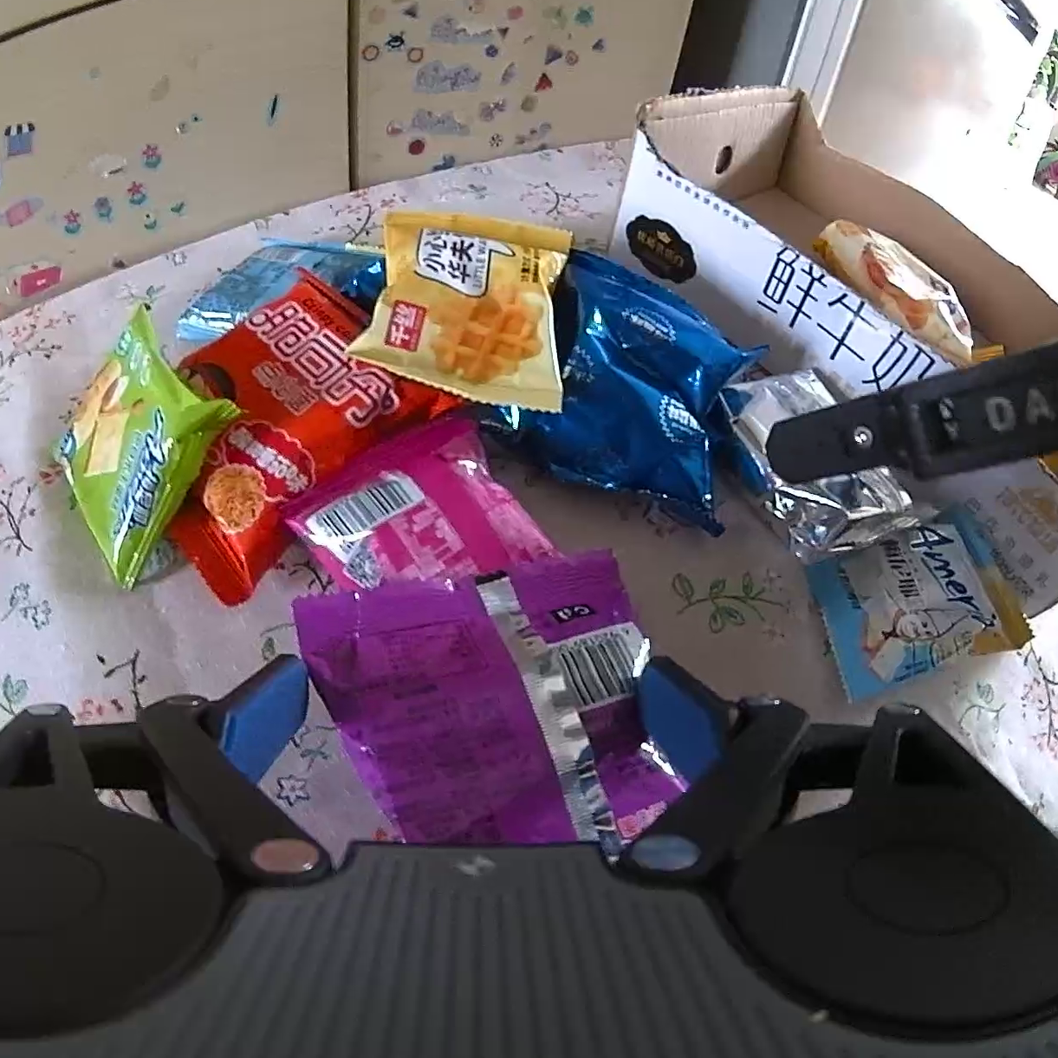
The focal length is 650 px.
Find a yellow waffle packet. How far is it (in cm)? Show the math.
Location: (465, 308)
Edge pixels: (380, 294), (553, 319)
Span in pixels = sqrt((553 - 380)**2 + (319 - 294)**2) = 175 px
True span ~ 5.5 cm
Depth = focal length * true span / span in pixels = 650 * 5.5 / 175 = 20.4 cm
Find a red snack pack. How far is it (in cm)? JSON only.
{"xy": [311, 406], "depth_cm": 19.6}
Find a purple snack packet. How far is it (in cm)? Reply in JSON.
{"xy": [480, 704], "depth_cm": 11.6}
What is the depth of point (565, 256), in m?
0.210
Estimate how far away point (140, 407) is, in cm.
18.3
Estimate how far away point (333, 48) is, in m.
0.269
